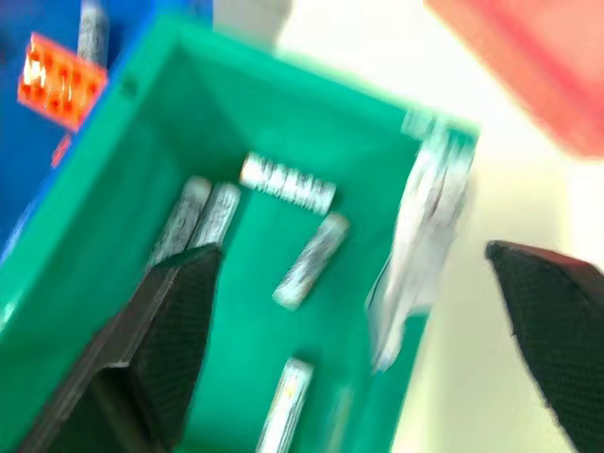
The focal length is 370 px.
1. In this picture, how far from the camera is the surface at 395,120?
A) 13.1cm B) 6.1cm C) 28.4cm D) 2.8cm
A
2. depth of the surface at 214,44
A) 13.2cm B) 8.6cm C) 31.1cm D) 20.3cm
A
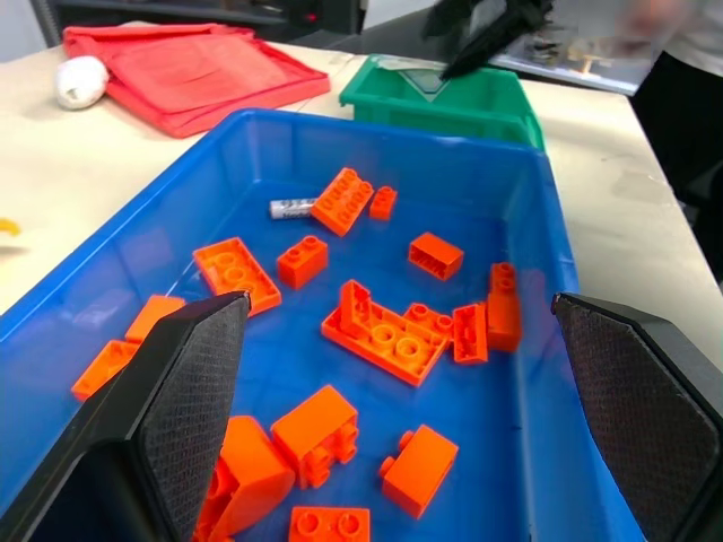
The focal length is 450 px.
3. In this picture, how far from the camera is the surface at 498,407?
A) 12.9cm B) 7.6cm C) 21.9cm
C
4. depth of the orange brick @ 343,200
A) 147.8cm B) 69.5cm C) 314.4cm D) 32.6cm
D
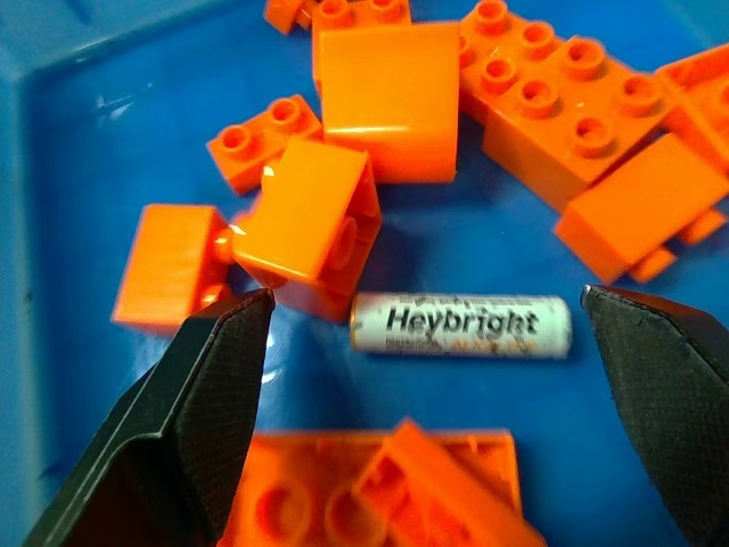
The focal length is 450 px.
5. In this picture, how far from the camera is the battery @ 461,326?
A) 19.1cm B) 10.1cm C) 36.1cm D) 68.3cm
B
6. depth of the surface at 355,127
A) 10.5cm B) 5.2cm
A
